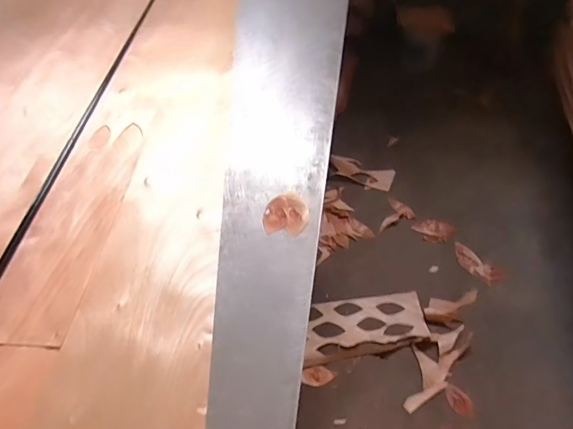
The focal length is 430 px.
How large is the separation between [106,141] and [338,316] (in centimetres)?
98.2

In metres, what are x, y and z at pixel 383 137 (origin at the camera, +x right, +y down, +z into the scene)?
(0.519, -0.413, 2.274)

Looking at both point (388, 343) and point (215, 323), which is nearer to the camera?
point (215, 323)

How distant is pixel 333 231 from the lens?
1.788 metres

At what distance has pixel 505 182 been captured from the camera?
5.950ft

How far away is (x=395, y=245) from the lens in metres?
1.750

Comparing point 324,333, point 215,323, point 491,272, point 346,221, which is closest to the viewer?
point 215,323

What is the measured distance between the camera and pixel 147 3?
1372 millimetres

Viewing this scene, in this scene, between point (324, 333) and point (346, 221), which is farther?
point (346, 221)

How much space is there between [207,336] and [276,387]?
138 millimetres

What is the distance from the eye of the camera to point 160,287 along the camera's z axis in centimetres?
74.8

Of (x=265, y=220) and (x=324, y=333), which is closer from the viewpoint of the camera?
(x=265, y=220)

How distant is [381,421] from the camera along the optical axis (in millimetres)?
1286

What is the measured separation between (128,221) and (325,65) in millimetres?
720

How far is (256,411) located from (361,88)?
2071 millimetres

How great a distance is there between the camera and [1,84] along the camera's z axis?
112.7 centimetres

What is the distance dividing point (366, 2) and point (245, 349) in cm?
212.3

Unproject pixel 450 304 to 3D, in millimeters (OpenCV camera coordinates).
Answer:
(574, 317, 1497)

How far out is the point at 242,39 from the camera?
126.9cm

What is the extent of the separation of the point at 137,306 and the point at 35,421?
0.687ft

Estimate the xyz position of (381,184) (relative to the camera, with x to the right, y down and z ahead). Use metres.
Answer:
(0.428, -0.134, 1.931)

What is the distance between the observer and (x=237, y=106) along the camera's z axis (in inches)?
41.83

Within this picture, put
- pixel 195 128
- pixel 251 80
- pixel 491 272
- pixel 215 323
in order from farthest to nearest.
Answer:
pixel 491 272
pixel 251 80
pixel 195 128
pixel 215 323
